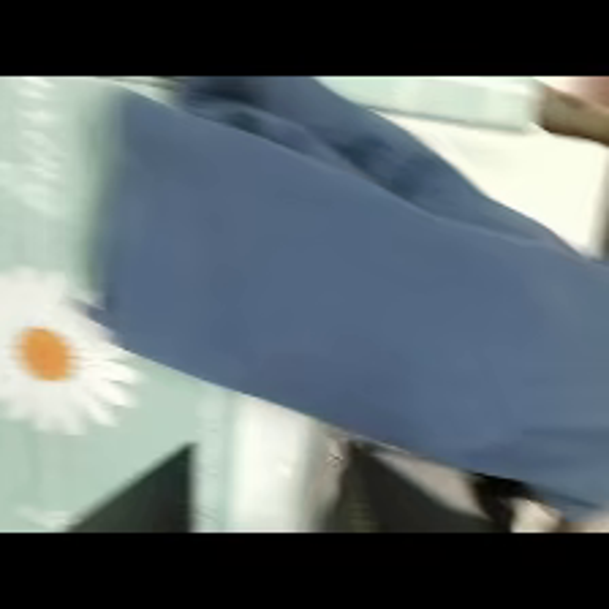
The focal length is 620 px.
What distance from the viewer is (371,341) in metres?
0.343

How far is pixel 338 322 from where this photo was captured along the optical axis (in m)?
0.343

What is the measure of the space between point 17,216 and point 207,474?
0.204 m

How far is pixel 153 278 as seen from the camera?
14.12 inches

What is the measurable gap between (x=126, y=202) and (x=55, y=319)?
0.099 m

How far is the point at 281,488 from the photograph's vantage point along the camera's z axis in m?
0.411

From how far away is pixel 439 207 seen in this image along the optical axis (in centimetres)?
33.3

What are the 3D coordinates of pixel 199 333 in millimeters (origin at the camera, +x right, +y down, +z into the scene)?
(-38, -3, 363)

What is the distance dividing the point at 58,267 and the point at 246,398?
0.467 feet

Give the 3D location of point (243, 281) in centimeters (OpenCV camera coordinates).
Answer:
(-1.2, -3.2, 34.7)

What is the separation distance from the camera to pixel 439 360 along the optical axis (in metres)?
0.336

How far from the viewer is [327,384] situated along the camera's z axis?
357mm

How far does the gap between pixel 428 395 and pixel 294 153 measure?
5.89 inches

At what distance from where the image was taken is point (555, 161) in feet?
1.111

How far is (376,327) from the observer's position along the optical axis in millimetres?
340

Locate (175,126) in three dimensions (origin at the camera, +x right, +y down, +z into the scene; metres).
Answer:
(-0.047, -0.111, 0.327)

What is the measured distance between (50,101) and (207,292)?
0.463ft

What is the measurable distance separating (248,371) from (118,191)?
0.126m
